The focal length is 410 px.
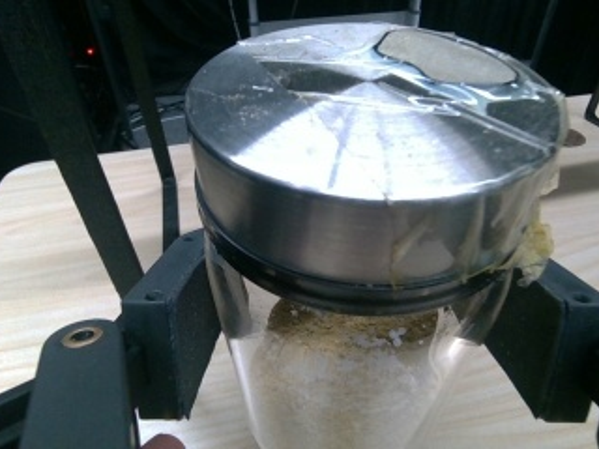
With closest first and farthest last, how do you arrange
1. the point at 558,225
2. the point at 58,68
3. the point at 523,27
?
1. the point at 58,68
2. the point at 558,225
3. the point at 523,27

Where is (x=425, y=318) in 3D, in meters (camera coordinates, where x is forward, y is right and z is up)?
(0.061, 0.019, -0.014)

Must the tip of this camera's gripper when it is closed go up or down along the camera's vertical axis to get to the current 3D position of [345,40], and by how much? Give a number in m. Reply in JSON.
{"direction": "up", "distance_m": 0.044}

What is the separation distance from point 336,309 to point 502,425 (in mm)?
164

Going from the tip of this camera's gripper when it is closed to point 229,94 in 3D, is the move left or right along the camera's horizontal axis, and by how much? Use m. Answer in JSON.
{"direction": "left", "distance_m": 0.024}

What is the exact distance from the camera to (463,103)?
6.1 cm

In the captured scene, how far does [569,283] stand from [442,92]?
0.138ft

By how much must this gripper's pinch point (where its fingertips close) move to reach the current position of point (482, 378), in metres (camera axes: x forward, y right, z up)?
(0.080, 0.076, -0.067)

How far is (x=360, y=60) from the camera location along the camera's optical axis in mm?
72

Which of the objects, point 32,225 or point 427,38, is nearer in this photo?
point 427,38

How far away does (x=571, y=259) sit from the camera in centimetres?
25.1

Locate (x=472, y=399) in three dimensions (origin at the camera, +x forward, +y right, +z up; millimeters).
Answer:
(185, 80, -81)

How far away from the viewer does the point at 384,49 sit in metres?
0.076

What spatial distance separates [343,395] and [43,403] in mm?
45

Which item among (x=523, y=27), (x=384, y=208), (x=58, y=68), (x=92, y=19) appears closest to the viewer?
(x=384, y=208)

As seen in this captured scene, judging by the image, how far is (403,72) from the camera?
69 mm

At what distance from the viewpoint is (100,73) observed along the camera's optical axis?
1642 millimetres

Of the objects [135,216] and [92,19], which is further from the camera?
[92,19]

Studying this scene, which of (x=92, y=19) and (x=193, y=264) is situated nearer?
(x=193, y=264)

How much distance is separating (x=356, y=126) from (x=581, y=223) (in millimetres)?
292

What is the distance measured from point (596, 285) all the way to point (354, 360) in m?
0.239

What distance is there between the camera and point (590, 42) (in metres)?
1.329

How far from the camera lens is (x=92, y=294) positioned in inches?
9.31

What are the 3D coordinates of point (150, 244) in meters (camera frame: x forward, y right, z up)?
(0.277, -0.100, -0.013)

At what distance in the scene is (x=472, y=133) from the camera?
0.055m

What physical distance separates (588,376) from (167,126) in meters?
1.862

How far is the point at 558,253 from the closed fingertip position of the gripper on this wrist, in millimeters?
210
